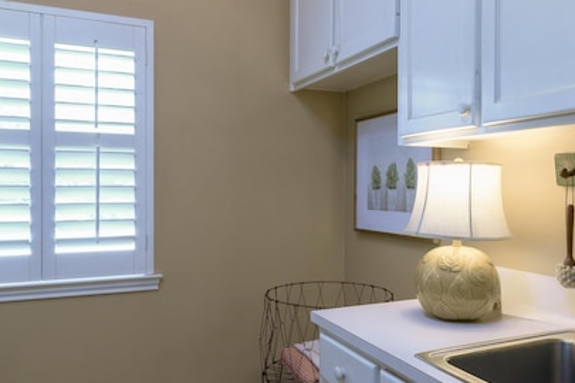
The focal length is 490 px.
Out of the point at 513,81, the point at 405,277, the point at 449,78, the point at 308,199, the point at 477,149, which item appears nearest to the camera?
the point at 513,81

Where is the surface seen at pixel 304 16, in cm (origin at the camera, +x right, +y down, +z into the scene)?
(9, -85, 241)

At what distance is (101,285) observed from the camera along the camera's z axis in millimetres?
2271

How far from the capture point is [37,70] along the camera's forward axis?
2.16 metres

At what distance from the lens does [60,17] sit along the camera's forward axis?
219 cm

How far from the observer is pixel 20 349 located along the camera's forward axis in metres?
2.18

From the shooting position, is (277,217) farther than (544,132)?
Yes

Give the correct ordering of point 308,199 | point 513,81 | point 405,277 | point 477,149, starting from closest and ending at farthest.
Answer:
point 513,81
point 477,149
point 405,277
point 308,199

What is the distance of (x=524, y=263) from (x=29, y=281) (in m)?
1.97

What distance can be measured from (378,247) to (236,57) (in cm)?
119

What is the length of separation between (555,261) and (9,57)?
2.22 metres

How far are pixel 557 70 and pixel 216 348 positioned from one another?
1996 millimetres

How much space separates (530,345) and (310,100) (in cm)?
173

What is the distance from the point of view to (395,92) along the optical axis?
2.24m

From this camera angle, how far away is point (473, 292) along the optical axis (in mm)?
1463

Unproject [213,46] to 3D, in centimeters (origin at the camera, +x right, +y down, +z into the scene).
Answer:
(-36, -72, 247)

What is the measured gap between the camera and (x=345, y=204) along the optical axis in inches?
107

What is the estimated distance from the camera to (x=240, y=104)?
2519 mm

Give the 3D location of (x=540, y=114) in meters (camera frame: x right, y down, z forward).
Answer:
(0.60, -0.18, 1.15)

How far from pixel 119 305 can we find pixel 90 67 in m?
1.08

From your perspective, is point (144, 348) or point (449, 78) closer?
point (449, 78)

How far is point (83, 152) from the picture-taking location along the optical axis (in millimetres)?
2226

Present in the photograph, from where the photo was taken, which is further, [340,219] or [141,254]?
[340,219]
